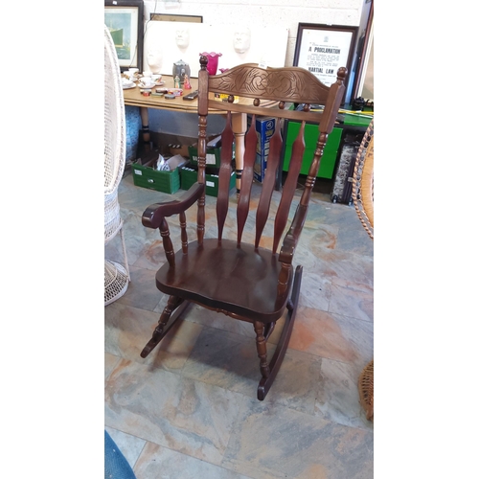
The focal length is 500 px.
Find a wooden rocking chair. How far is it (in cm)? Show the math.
Position in the image: (239, 261)
Endpoints: (259, 399), (276, 68)
Span in pixels = √((276 - 259)² + (399 - 68)²) = 331 px
Actual span ≈ 116.4 cm
Distance from the camera = focal length × actual span / span in pixels = 500 × 116.4 / 331 = 175.8 cm
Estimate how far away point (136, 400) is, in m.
1.795
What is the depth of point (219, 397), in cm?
181.8
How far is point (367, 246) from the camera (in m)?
2.692
